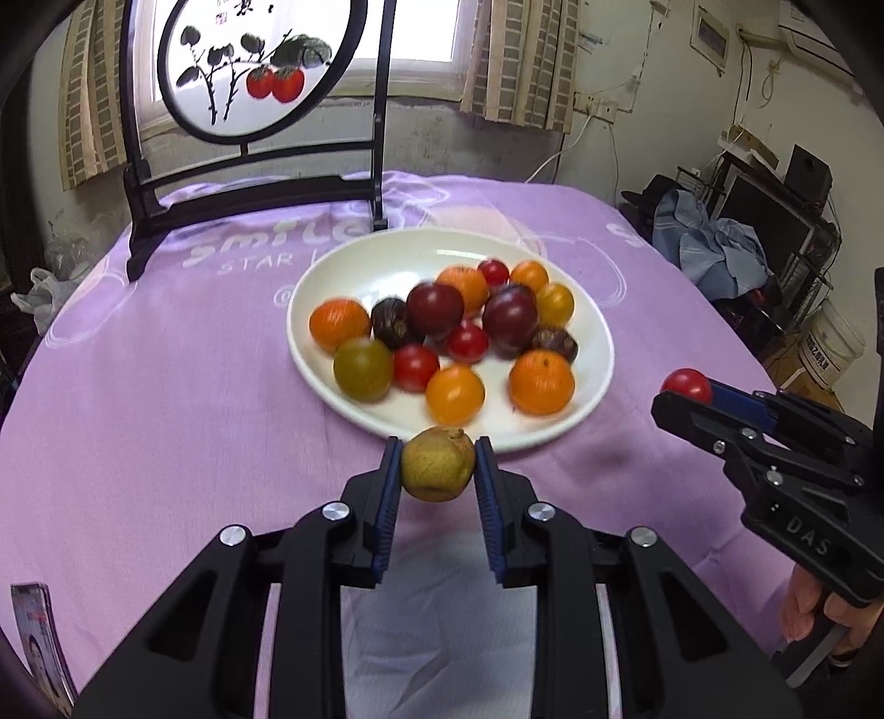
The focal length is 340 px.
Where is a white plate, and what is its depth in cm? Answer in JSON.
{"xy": [379, 265], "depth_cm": 31.3}
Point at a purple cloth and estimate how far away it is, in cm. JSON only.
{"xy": [164, 418], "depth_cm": 18.9}
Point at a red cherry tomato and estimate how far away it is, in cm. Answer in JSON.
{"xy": [415, 363], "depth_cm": 21.2}
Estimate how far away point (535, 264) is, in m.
0.298
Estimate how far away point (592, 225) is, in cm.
46.0
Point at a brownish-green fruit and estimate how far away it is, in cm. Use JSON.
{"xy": [440, 458], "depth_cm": 10.4}
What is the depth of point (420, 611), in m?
0.141
